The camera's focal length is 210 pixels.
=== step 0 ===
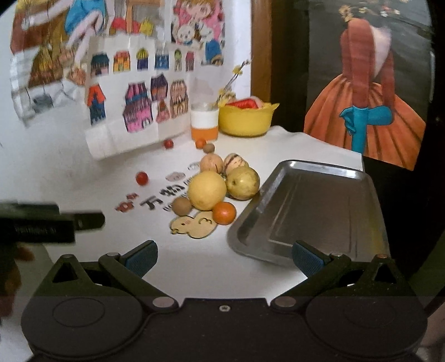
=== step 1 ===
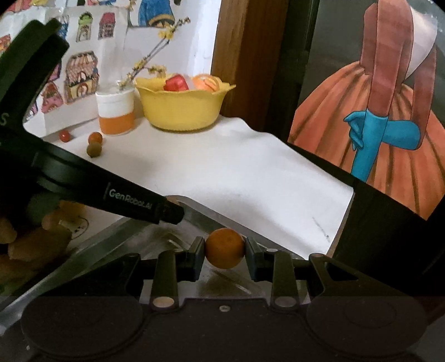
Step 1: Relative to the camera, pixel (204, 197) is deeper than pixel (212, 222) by 53mm.
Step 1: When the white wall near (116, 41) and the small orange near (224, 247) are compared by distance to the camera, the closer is the small orange.
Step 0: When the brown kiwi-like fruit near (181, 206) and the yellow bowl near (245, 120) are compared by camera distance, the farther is the yellow bowl.
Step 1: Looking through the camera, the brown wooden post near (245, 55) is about 445mm away.
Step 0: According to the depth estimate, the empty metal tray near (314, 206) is 313mm from the camera.
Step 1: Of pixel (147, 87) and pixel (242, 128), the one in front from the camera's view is pixel (147, 87).
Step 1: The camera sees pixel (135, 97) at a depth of 412mm.
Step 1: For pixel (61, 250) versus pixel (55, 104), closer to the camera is pixel (61, 250).
